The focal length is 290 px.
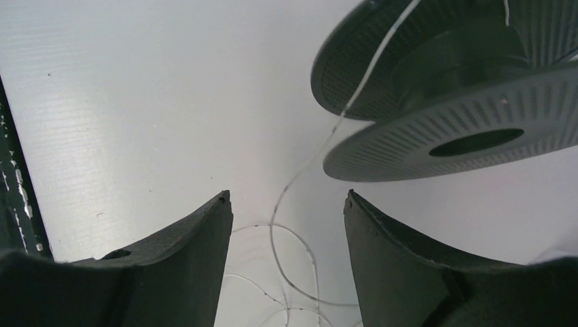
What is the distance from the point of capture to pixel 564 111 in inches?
5.32

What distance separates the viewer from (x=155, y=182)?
25.5 centimetres

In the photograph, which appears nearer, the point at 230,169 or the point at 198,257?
the point at 198,257

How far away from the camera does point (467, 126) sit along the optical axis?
0.465ft

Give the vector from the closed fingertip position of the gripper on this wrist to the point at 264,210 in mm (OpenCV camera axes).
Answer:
(-25, 28, 131)

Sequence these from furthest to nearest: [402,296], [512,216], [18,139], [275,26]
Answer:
1. [512,216]
2. [275,26]
3. [18,139]
4. [402,296]

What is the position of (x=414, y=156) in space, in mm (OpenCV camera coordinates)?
(76, -5, 182)

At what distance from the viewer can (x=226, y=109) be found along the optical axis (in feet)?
0.891

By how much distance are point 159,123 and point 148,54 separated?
61 mm

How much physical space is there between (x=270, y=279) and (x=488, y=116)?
22.9 centimetres

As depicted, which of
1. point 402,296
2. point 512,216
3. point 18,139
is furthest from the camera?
point 512,216

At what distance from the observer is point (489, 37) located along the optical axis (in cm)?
16.1

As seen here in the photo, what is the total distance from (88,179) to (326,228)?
218 mm

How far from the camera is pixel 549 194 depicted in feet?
1.261

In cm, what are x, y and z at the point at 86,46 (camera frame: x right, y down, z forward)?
(-16.9, -9.7, 24.0)

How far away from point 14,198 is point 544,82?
1.097ft

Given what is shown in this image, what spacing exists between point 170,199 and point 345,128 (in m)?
0.181

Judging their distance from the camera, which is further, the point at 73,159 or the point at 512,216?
the point at 512,216

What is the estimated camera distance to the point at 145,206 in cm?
25.3

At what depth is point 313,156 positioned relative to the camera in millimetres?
295

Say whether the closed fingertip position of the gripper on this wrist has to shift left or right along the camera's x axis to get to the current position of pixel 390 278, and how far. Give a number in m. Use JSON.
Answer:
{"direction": "right", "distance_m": 0.029}

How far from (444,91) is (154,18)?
0.790 ft

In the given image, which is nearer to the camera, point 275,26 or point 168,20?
point 168,20

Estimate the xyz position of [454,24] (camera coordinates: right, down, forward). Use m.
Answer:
(0.091, -0.077, 0.162)

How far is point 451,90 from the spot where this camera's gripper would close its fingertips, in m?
0.111

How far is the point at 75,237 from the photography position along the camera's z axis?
0.781ft

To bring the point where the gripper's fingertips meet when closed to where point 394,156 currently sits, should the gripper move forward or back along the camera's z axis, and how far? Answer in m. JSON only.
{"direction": "forward", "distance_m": 0.027}
